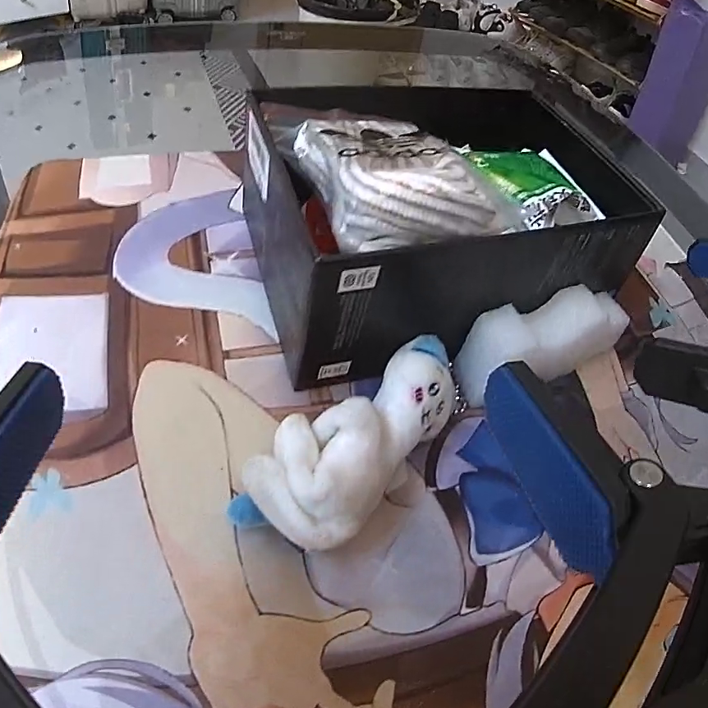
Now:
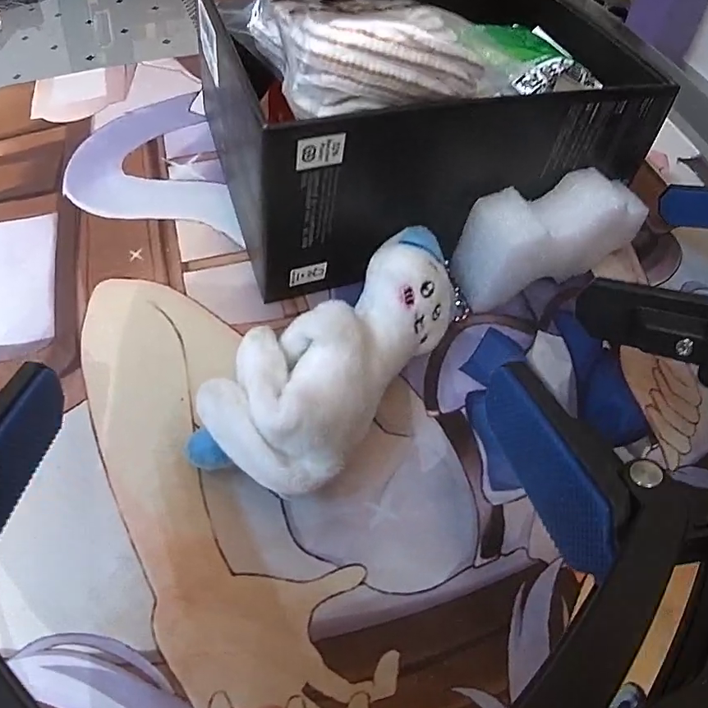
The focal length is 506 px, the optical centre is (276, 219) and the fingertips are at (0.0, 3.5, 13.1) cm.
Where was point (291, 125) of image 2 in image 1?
[338, 258]
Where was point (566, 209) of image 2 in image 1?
[555, 322]
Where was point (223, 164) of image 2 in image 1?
[261, 264]
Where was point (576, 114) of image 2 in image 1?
[571, 243]
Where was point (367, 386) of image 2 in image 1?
[382, 467]
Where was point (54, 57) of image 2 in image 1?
[77, 113]
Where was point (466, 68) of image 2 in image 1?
[480, 214]
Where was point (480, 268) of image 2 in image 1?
[479, 371]
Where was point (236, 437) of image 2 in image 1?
[274, 502]
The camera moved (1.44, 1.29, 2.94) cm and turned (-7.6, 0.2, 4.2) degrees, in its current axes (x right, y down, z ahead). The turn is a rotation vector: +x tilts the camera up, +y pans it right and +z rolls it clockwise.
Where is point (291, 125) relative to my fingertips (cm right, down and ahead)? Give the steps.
Same point in image 1: (338, 258)
Lens distortion: small
Without the rotation = (338, 258) rotated by (7.6, -0.2, -4.2) degrees = (336, 186)
Disparity in y = 186 - 125 = 61 px
Pixels from centre = 186 - 219 = -33 px
Depth = (focal length * move down - pixels from centre * move ahead) / disparity = (506 * 1.29 - (-33) * 2.94) / 61 = (652.74 - (-97.02)) / 61 = 749.76 / 61 = 12.3 cm
Right of the camera = (x - centre x) * depth / focal length = (291 - 276) * 12.3 / 506 = 0.4 cm
Down from the camera = (y - centre y) * depth / focal length = (125 - 219) * 12.3 / 506 = -2.3 cm
Offset = (right, down, depth) - fingertips = (0.4, -2.3, 12.3) - (0.0, 3.5, 13.1) = (0.4, -5.8, -0.8) cm
Between the fingers? no
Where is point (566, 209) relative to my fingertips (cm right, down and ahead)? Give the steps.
Same point in image 1: (555, 322)
Lens distortion: too large to triangulate
Estimated depth ≈ 15.7 cm
Right of the camera ≈ 10.2 cm
Down from the camera ≈ -0.4 cm
Offset = (right, down, depth) - fingertips = (10.2, -0.4, 15.7) - (0.0, 3.5, 13.1) = (10.2, -3.9, 2.6) cm
Between the fingers? no
